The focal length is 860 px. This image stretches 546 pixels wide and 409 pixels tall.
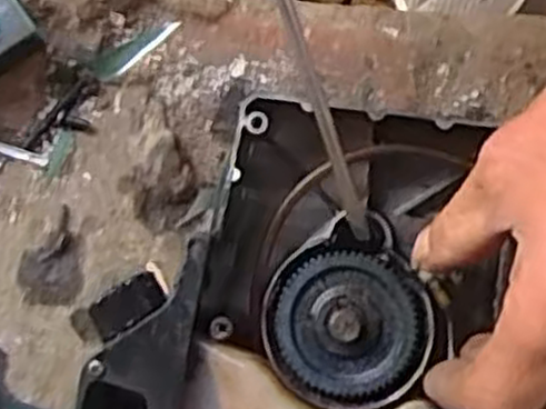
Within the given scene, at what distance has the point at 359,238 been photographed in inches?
13.72

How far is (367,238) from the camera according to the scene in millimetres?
348

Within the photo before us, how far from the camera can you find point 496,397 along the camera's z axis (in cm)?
27.5

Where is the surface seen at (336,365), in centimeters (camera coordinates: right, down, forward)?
(2.4, 6.1, 34.8)

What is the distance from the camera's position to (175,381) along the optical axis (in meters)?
0.349

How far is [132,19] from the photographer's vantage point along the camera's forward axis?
41.6 centimetres

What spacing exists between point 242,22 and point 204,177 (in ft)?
0.263

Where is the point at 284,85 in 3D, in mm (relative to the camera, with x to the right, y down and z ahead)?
(5, -59, 419)

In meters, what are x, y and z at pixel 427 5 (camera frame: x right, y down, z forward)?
(0.098, -0.127, 0.540)

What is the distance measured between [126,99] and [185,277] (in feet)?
0.341

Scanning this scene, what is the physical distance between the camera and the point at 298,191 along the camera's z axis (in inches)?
14.49

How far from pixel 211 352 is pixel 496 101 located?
7.26 inches

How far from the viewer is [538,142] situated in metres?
0.262

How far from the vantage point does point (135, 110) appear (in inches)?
15.95

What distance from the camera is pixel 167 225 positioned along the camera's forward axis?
15.71 inches
